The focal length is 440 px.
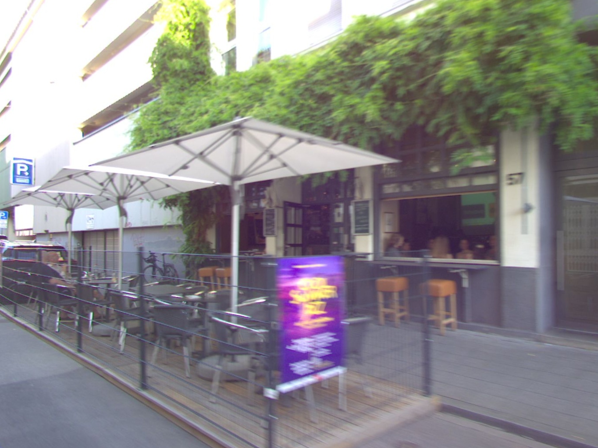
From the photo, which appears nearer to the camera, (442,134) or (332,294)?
(442,134)

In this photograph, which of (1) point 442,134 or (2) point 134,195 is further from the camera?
(2) point 134,195

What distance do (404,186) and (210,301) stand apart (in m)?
6.40

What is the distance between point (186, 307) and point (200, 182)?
5740 millimetres

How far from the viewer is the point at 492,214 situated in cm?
1504

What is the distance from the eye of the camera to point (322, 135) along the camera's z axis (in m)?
3.96

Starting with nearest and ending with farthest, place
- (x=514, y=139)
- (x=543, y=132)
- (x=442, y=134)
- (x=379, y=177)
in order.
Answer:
(x=543, y=132)
(x=514, y=139)
(x=442, y=134)
(x=379, y=177)

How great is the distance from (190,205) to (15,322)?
4529 millimetres

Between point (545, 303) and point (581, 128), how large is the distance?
2439 millimetres

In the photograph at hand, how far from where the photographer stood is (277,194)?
385 inches

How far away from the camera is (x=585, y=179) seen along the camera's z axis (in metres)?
5.67

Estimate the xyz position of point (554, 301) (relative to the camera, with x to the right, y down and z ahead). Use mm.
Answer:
(3537, 1036, 5779)

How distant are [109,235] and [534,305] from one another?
17236mm

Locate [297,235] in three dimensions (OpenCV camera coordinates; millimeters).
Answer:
(-39, 262, 10027)

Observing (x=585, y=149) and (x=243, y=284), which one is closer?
(x=585, y=149)

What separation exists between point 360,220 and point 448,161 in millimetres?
1894

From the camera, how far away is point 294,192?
1012cm

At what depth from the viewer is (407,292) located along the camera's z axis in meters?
7.12

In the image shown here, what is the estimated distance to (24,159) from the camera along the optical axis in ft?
86.6

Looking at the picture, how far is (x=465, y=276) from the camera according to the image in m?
6.33

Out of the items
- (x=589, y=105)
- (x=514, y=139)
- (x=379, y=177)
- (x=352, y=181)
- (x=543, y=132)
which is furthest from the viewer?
(x=352, y=181)

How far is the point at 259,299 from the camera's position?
33.1 ft

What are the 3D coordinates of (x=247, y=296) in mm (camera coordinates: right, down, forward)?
(-1194, 1675, 10430)
